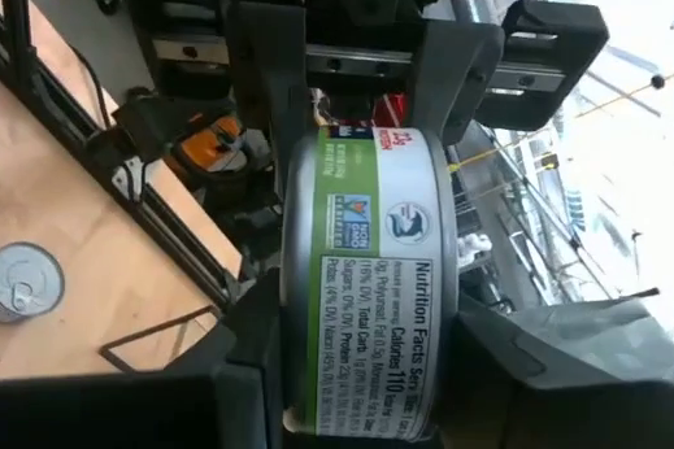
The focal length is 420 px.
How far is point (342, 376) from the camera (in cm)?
8.4
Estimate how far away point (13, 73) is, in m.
0.561
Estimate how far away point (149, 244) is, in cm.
71.3
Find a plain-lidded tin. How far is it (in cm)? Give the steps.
Position in the image: (17, 282)
Edges: (4, 247), (28, 317)
Apparent size = sqrt((28 - 4)^2 + (317 - 247)^2) = 74 px
Physical size: about 8.0 cm
Distance = focal length * physical size / apparent size = 420 * 8.0 / 74 = 45.4 cm
